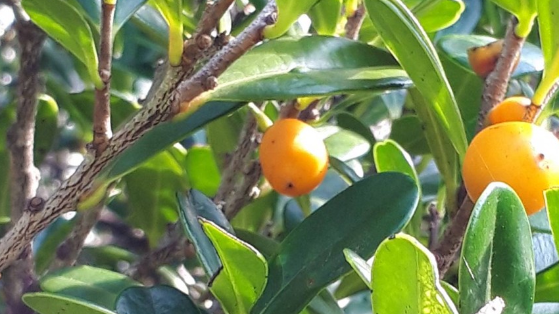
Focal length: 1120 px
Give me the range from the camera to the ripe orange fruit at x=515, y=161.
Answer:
180 mm
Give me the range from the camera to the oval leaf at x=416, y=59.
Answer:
186 mm
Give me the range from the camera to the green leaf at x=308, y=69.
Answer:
191 mm
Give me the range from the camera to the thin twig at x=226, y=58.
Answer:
182 mm
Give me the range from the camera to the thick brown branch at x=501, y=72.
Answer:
198 mm
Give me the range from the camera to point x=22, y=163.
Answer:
231 mm
